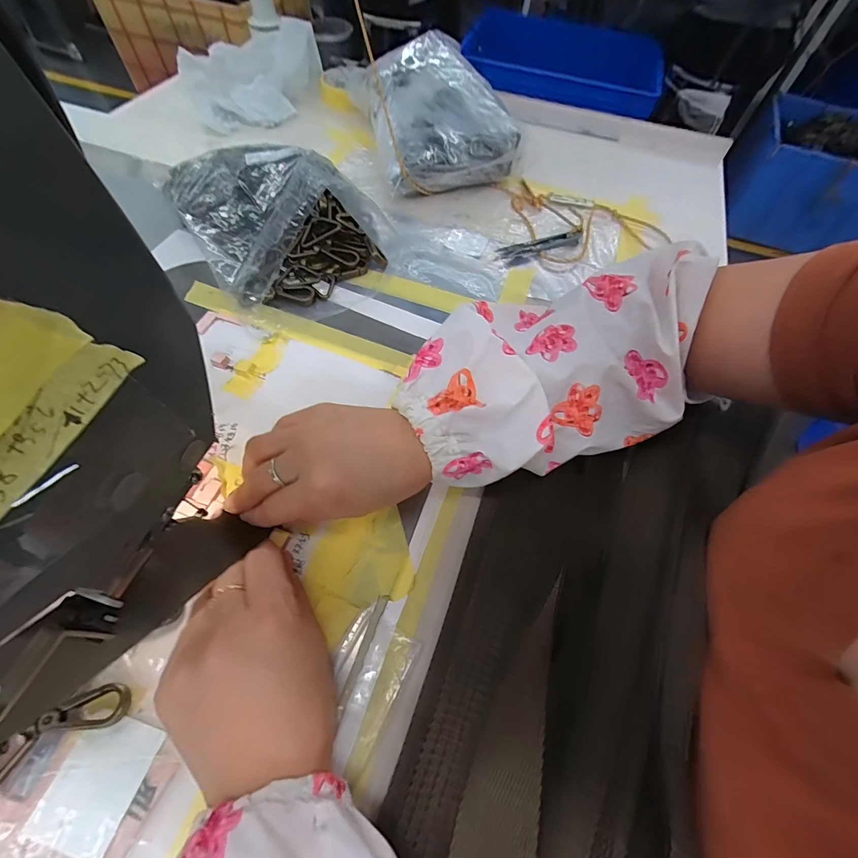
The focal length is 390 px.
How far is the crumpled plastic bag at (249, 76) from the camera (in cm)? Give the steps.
Edge pixels: (188, 96), (320, 57)
Physical size across the line of sight ~ 18.7 cm
Size in pixels = sqrt((320 - 188)**2 + (96 - 57)**2) = 138 px
Depth = focal length * physical size / size in pixels = 390 * 18.7 / 138 = 52.8 cm
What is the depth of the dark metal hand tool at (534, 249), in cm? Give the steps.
Edge pixels: (495, 259), (582, 236)
Physical size across the line of sight ~ 9.4 cm
Size in pixels = sqrt((582 - 495)**2 + (259 - 236)**2) = 90 px
Depth = focal length * physical size / size in pixels = 390 * 9.4 / 90 = 40.7 cm
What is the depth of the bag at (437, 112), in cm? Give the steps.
Edge pixels: (439, 31), (439, 193)
Physical size across the line of sight ~ 18.9 cm
Size in pixels = 193 - 31 = 162 px
Depth = focal length * physical size / size in pixels = 390 * 18.9 / 162 = 45.5 cm
